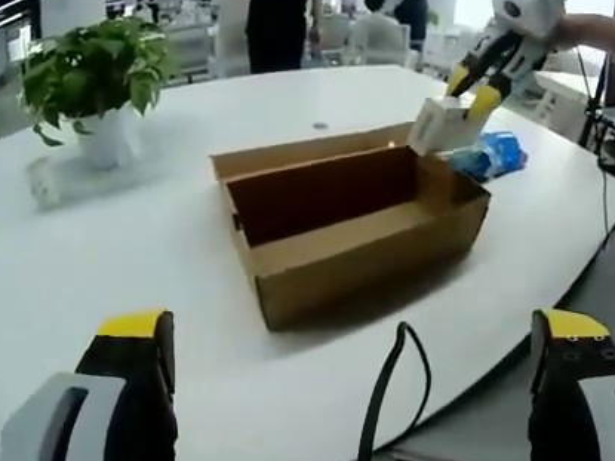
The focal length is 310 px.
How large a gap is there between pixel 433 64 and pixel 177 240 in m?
3.64

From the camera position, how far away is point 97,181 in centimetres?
53.0

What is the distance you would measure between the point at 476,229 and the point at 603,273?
8.42 inches

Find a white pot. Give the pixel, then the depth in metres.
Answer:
(110,141), 0.526 metres

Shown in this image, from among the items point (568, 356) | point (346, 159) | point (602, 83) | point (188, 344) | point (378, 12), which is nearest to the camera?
point (568, 356)

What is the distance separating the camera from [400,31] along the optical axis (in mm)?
2503

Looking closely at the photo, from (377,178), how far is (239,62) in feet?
5.97

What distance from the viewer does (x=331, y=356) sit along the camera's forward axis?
0.29 meters

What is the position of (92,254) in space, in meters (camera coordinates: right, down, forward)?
(-0.318, 0.048, 0.384)

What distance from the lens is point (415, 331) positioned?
30.7cm

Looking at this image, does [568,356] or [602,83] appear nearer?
[568,356]

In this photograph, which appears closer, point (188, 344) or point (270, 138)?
point (188, 344)

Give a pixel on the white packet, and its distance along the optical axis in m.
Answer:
[443,128], 0.294 m

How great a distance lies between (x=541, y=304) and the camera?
0.30 meters

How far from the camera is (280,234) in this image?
42.2 centimetres

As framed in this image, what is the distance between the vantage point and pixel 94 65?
39.9 centimetres

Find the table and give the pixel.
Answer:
(39, 282)

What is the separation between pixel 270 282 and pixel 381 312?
0.14 m

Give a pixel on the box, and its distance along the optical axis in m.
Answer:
[350,230], 0.429 m

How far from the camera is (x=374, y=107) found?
80.9cm

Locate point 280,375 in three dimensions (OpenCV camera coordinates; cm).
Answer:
(-2.9, 13.9, 27.8)
